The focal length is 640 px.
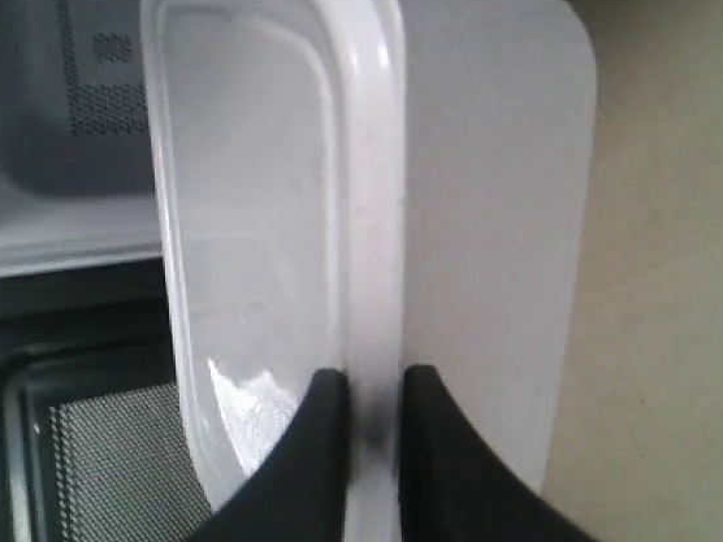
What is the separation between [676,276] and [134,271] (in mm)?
253

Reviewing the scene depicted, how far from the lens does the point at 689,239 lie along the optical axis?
186 millimetres

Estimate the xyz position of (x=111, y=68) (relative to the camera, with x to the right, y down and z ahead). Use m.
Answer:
(-0.147, -0.120, 0.379)

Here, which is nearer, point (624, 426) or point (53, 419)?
point (624, 426)

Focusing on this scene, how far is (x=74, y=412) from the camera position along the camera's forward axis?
1.048ft

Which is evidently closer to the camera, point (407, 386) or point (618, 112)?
point (407, 386)

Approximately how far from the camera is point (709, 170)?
177mm

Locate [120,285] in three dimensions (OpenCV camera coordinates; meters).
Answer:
(-0.122, 0.007, 0.329)

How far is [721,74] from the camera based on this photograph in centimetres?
16.9

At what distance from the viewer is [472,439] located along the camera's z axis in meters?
0.090

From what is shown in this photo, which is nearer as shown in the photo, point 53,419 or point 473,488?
point 473,488

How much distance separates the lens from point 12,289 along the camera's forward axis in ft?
1.037

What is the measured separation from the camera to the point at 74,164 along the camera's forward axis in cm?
34.0

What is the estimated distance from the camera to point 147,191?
1.106ft

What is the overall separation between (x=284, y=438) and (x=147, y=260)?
10.41 inches

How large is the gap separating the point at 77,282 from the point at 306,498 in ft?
0.924

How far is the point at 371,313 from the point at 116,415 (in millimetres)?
255
